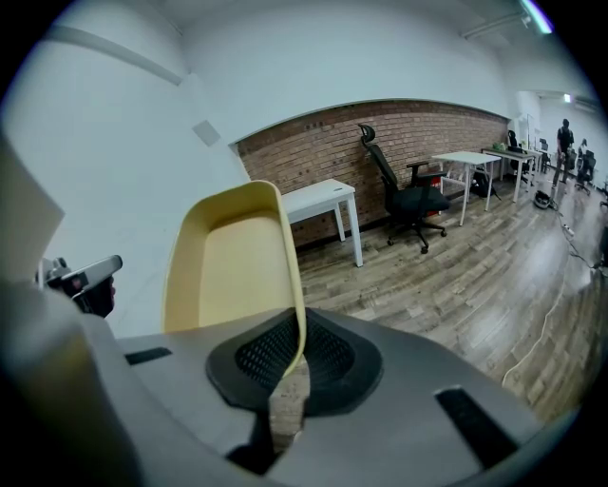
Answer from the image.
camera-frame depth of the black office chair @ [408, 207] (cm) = 108
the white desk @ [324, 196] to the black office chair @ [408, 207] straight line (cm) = 79
